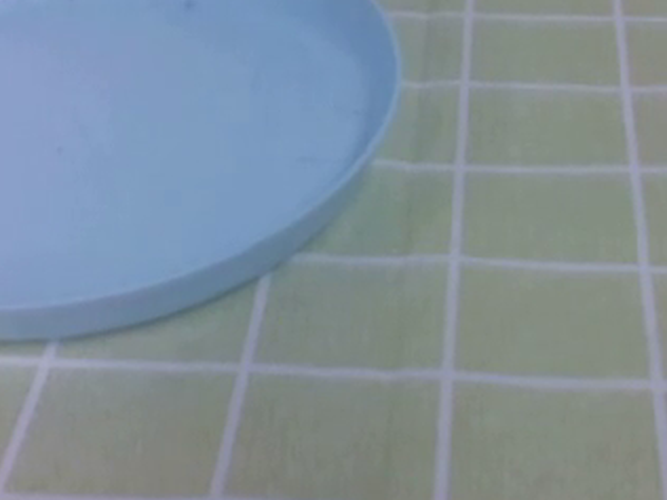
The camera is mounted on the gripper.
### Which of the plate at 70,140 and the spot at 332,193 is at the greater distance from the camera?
plate at 70,140

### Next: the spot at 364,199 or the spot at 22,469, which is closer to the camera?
spot at 22,469

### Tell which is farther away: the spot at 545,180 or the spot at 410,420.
spot at 545,180

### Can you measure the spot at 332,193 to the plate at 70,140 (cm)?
9.7

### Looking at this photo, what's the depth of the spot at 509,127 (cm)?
39.2

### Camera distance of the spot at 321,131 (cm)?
38.6

